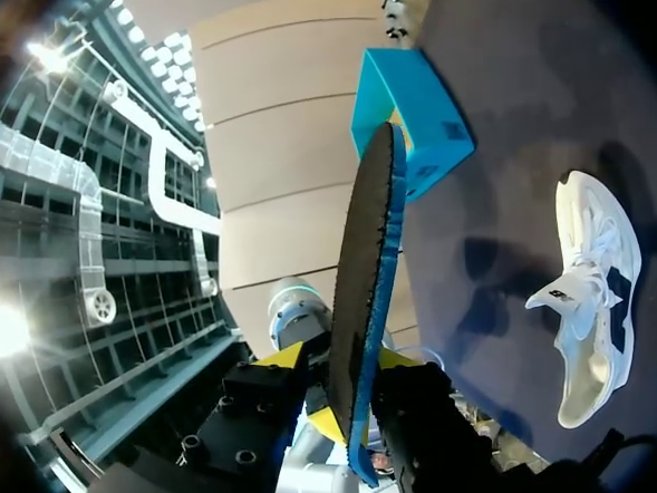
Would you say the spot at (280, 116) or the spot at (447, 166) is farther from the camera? The spot at (280, 116)
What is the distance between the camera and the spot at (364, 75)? Approximately 46.8 cm
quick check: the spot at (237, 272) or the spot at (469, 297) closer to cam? The spot at (469, 297)
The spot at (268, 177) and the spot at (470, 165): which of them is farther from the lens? The spot at (268, 177)
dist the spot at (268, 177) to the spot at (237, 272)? Approximately 80.4 cm
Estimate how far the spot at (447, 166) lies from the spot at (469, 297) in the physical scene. Approximately 31.6 cm
